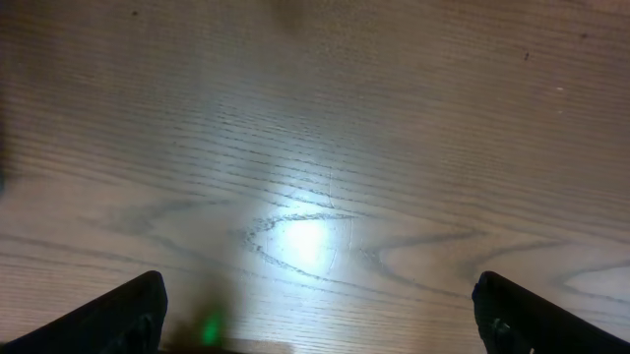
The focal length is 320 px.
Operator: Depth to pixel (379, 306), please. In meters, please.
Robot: 0.317m.
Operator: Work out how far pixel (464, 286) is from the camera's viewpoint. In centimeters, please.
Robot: 30.9cm.
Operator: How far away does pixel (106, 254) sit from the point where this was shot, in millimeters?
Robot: 279mm.
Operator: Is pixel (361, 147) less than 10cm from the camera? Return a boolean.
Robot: False
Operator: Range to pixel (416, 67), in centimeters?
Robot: 22.1cm.
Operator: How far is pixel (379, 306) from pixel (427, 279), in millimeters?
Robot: 55mm.
